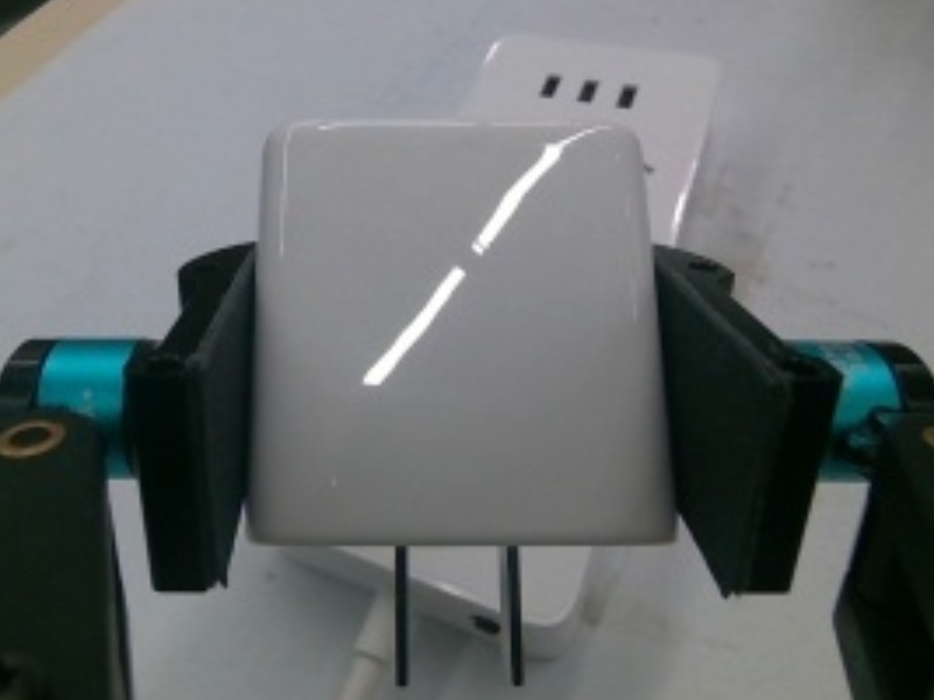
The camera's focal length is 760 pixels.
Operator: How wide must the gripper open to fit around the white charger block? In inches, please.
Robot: About 1.9 in.
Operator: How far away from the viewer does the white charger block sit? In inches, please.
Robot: Looks like 3.6 in.
